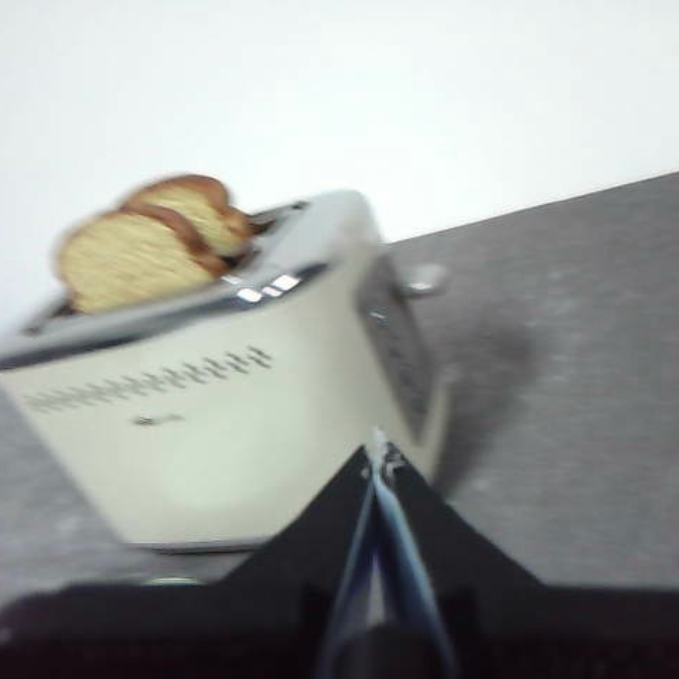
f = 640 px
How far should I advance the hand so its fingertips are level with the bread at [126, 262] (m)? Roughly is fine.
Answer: 0.24 m
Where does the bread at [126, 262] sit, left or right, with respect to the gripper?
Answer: left
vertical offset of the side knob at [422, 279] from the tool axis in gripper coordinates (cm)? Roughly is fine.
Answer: 4 cm down
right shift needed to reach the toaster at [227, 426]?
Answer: nope
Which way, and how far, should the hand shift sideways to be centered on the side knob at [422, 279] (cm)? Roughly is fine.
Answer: 3 cm to the right
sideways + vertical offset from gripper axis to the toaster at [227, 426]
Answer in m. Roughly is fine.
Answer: 0.08 m to the left; 0.10 m down
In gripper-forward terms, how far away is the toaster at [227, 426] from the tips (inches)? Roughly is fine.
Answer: 8 in
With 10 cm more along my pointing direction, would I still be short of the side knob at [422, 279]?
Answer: yep
